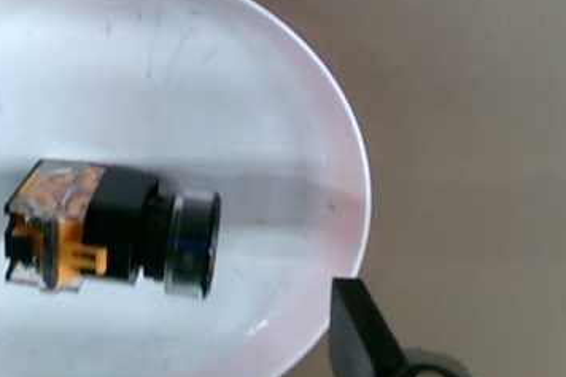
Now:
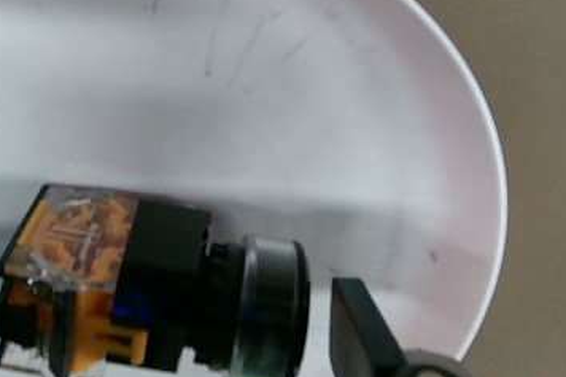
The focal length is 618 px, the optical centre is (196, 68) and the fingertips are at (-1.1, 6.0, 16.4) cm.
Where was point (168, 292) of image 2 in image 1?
[119, 222]
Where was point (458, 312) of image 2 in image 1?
[351, 248]
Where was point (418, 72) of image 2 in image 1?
[297, 69]
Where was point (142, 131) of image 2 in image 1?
[106, 118]
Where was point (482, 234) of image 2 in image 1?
[359, 189]
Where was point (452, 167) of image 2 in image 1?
[331, 139]
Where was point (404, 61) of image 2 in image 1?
[286, 61]
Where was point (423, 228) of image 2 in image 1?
[320, 186]
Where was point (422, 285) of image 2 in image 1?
[326, 230]
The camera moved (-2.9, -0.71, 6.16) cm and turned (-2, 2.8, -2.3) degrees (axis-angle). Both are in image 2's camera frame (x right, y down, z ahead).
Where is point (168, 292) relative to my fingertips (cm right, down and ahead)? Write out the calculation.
In image 1: (119, 222)
Lens distortion: small
With the camera's turn undone = (119, 222) rotated by (2, -2.8, 2.3) degrees = (83, 197)
Disparity in y = 197 - 292 = -95 px
Pixels from centre = 197 - 68 = 129 px
Depth = (focal length · move down - pixels from centre · move ahead) / disparity = (618 · (-0.71) - 129 · 6.16) / (-95) = (-438.78 - 794.64) / (-95) = -1233.42 / (-95) = 13.0 cm
Right of the camera = (x - centre x) · depth / focal length = (168 - 196) · 13.0 / 618 = -0.6 cm
Down from the camera = (y - centre y) · depth / focal length = (292 - 68) · 13.0 / 618 = 4.7 cm
Offset = (right, down, depth) - fingertips = (-0.6, 4.7, 13.0) - (-1.1, 6.0, 16.4) = (0.5, -1.3, -3.4) cm
Between the fingers? maybe
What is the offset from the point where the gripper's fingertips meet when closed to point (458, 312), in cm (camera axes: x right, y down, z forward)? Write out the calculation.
In image 1: (351, 248)
Lens distortion: small
With the camera's turn undone = (351, 248) rotated by (2, -2.8, 2.3) degrees = (311, 228)
Disparity in x = 311 - 458 = -147 px
Pixels from centre = 311 - 196 = 115 px
Depth = (focal length · move right - pixels from centre · move ahead) / disparity = (618 · (-2.9) - 115 · 6.16) / (-147) = (-1792.2 - 708.4) / (-147) = -2500.6 / (-147) = 17.0 cm
Right of the camera = (x - centre x) · depth / focal length = (458 - 196) · 17.0 / 618 = 7.2 cm
Down from the camera = (y - centre y) · depth / focal length = (312 - 68) · 17.0 / 618 = 6.7 cm
Offset = (right, down, depth) - fingertips = (7.2, 6.7, 17.0) - (-1.1, 6.0, 16.4) = (8.3, 0.7, 0.6) cm
Between the fingers? no
